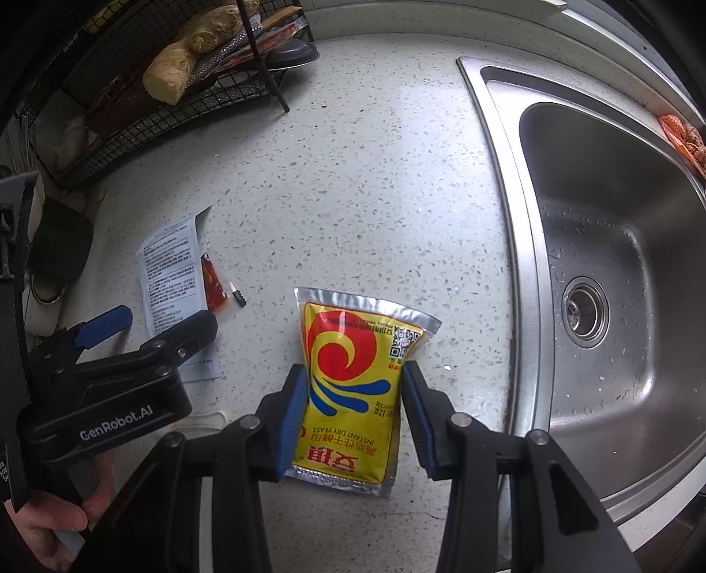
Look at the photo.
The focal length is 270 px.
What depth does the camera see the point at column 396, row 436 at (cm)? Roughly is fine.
10 cm

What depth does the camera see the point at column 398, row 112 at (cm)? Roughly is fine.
15 cm

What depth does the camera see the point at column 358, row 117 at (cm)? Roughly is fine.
15 cm

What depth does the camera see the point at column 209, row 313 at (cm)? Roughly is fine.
13 cm

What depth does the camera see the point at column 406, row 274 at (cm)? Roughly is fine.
13 cm

